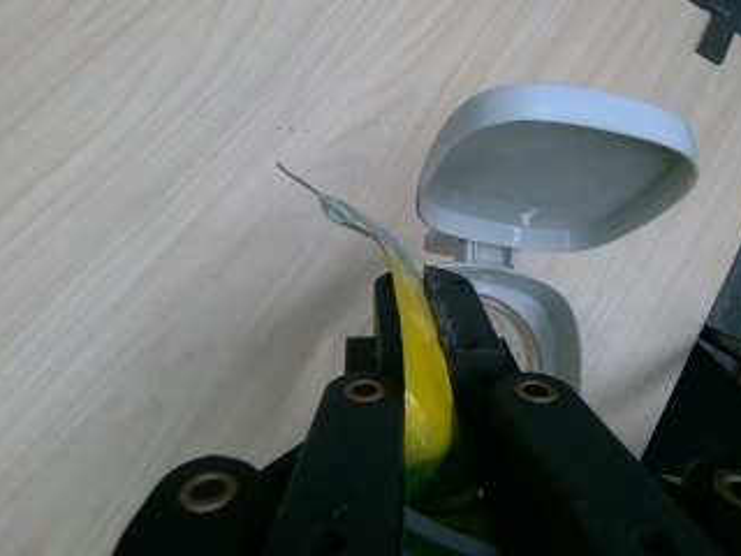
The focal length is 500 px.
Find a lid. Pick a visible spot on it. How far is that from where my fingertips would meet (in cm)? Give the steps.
Where the fingertips would meet: at (418, 311), depth ≈ 11.4 cm
Lid: at (561, 163), depth ≈ 15.0 cm
Ahead = object depth - fingertip depth = 15.0 - 11.4 = 3.6 cm
Right of the fingertips ≈ 4.6 cm
Down from the fingertips ≈ -4.2 cm
Total distance = sqrt(ahead^2 + right^2 + down^2) = sqrt(3.6^2 + 4.6^2 + (-4.2)^2) = 7.2 cm
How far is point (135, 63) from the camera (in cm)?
30.3
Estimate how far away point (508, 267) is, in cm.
19.2
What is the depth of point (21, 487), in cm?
24.0
